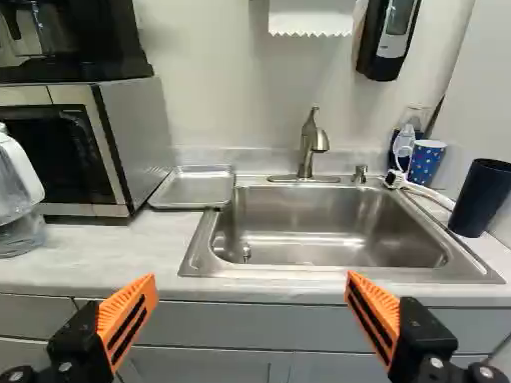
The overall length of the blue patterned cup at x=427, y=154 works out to 14 cm.
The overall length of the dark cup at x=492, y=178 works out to 18 cm.
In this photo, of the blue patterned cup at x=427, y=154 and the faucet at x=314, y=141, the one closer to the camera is the faucet.
